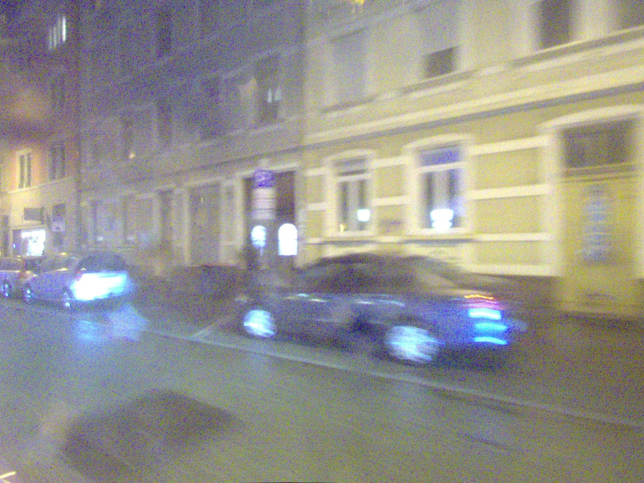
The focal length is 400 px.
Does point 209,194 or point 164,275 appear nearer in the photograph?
point 209,194

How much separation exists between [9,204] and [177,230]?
16.9 meters

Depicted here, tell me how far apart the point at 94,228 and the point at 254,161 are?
10652 millimetres

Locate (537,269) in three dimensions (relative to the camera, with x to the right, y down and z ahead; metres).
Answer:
(4.34, 0.54, 8.45)

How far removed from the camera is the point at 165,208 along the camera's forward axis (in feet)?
52.1

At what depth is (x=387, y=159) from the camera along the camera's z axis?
10.3 m

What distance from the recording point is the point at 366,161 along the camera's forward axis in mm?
10698

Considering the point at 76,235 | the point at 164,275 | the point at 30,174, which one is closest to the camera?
the point at 164,275

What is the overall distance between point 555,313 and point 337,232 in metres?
5.40

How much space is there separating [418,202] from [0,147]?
28.3 m

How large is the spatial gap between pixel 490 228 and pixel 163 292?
11558 millimetres

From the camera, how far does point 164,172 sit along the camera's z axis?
1529 centimetres

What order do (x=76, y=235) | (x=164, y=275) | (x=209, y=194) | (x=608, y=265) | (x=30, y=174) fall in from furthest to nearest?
(x=30, y=174)
(x=76, y=235)
(x=164, y=275)
(x=209, y=194)
(x=608, y=265)

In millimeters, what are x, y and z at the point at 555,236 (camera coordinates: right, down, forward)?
(4609, -100, 8343)

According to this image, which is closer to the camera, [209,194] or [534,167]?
[534,167]

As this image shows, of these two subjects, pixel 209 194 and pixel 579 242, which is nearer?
pixel 579 242

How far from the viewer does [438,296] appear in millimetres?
5160

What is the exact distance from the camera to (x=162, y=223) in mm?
15758

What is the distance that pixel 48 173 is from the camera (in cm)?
2058

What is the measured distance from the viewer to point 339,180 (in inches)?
444

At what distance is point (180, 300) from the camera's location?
12.7 metres

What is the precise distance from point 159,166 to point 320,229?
26.4 ft

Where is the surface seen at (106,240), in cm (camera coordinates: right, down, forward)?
(-971, -6, 1744)
